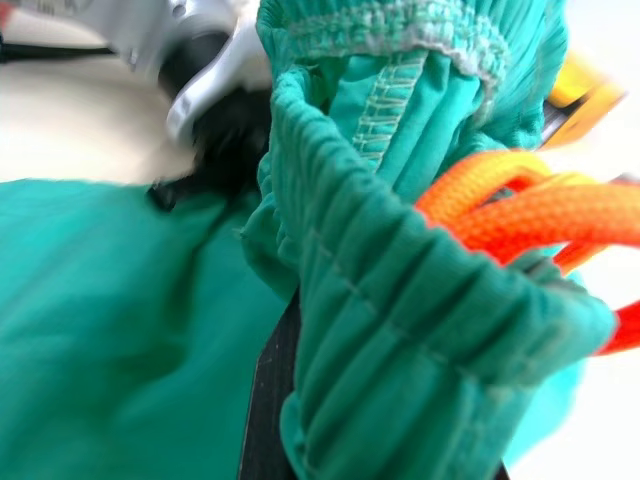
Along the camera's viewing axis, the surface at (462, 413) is 55 millimetres out.
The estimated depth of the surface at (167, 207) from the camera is 191 millimetres.
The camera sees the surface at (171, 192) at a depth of 192 millimetres.
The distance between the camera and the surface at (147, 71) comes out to 214 millimetres.
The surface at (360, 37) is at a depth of 68 millimetres.
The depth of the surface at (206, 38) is 199 millimetres.
